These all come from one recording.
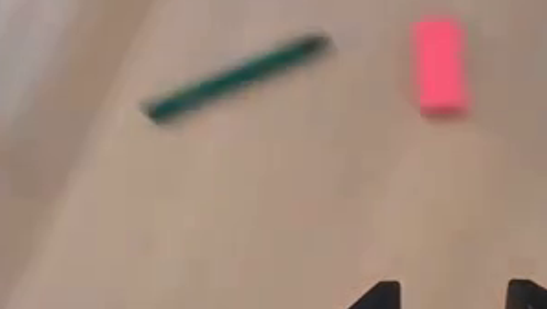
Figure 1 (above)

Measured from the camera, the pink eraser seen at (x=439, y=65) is 25.3 cm away.
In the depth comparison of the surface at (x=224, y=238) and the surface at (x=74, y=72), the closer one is the surface at (x=224, y=238).
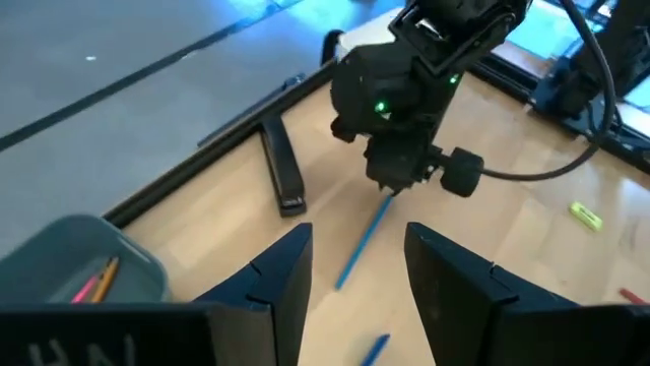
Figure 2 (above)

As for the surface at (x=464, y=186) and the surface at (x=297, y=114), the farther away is the surface at (x=297, y=114).
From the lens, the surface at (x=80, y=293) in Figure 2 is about 35.4 cm away.
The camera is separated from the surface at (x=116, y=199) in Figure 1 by 28.1 cm.
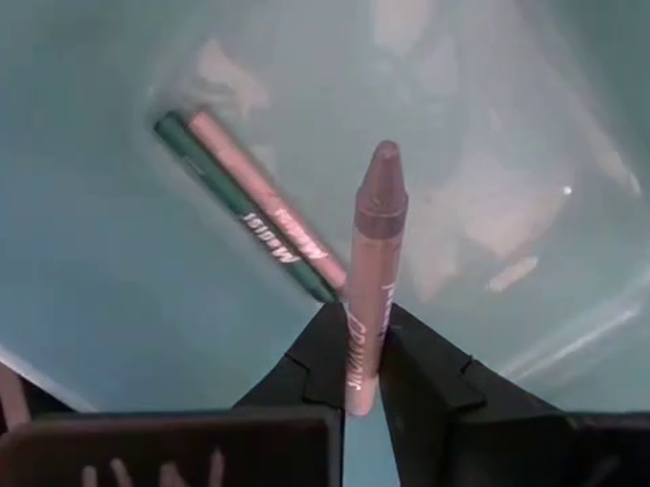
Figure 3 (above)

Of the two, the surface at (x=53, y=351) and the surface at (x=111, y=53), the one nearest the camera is the surface at (x=53, y=351).
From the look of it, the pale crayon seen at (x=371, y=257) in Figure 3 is 7.3 cm from the camera.
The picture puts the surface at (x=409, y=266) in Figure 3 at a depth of 16.3 cm.
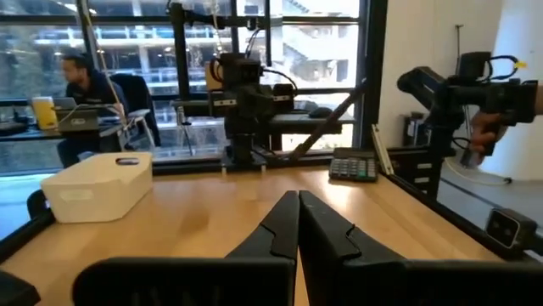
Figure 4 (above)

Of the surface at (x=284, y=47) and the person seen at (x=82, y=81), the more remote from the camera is the surface at (x=284, y=47).
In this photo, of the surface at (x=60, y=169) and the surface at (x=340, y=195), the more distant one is the surface at (x=60, y=169).
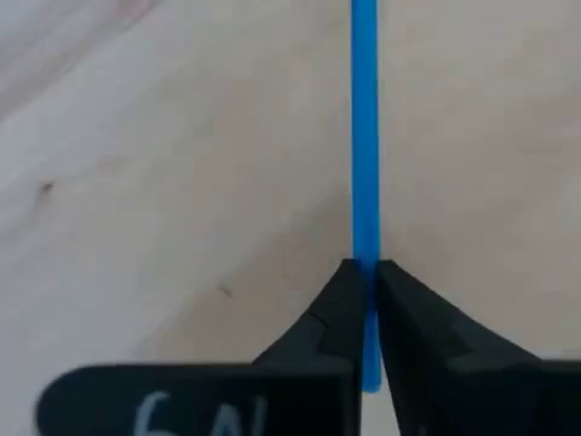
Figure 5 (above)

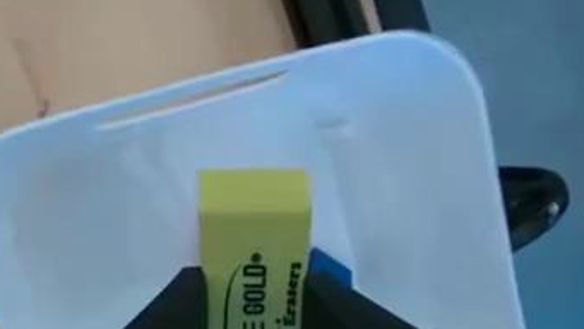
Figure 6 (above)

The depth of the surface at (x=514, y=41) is 121.9 cm.
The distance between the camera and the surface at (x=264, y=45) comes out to 21.8 cm.
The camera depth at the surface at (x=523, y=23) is 122.6 cm.
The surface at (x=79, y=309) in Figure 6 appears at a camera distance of 18.8 cm.
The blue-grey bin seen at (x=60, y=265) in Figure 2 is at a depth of 34.5 cm.
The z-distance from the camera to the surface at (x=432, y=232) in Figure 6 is 17.3 cm.
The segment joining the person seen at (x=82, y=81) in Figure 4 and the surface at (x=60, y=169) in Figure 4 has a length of 133.5 cm.
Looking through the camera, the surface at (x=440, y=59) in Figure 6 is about 15.1 cm away.
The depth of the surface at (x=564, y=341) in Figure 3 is 17.3 cm.
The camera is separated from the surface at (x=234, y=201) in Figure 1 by 26.2 cm.
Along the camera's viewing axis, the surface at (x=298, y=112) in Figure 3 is 13.7 cm out.
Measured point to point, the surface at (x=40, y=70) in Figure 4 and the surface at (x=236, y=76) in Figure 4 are 354.2 cm apart.
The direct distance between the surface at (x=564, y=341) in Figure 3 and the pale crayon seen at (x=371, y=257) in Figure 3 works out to 13.7 cm.
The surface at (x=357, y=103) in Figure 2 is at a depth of 29.7 cm.
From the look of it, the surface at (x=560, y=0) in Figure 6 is 125.7 cm from the camera.
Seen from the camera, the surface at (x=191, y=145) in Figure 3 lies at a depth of 13.6 cm.
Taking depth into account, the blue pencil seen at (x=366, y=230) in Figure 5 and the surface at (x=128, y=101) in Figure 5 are 9.6 cm apart.
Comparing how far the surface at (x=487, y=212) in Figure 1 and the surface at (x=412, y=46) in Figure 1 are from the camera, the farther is the surface at (x=412, y=46) in Figure 1.
